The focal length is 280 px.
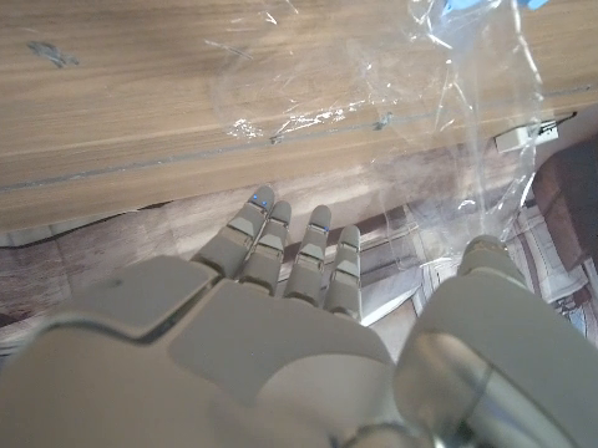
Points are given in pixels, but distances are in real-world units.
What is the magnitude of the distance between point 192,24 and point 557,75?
0.515 m

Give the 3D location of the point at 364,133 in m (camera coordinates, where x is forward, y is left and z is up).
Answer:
(0.466, -0.112, 0.141)

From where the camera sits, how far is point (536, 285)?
710 mm

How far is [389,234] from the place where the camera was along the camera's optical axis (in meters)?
0.672

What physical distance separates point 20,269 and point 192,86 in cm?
62.3

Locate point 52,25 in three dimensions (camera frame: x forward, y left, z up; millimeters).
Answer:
(161, 130, 97)

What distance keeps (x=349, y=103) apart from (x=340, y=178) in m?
0.355

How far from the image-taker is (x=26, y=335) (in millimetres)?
584

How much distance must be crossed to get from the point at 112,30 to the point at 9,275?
65.2 cm

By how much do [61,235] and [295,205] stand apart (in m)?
0.494

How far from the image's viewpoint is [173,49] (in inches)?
7.67

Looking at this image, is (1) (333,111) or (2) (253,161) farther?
(2) (253,161)

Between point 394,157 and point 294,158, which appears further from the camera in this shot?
point 394,157

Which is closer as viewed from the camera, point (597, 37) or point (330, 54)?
point (330, 54)

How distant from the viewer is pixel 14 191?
1.233 ft

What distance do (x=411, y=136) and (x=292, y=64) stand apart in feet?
1.302

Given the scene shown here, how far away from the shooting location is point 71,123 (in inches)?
10.04

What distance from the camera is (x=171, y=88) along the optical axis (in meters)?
0.237

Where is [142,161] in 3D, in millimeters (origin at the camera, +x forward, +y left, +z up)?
(374, 198, 74)

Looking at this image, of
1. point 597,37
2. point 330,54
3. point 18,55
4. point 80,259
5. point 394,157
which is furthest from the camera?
point 394,157

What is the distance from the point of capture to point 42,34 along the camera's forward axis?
6.50 inches

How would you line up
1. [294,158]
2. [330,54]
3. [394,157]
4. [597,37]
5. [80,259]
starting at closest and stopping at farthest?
[330,54], [597,37], [294,158], [80,259], [394,157]

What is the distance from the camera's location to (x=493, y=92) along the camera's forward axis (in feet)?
1.352
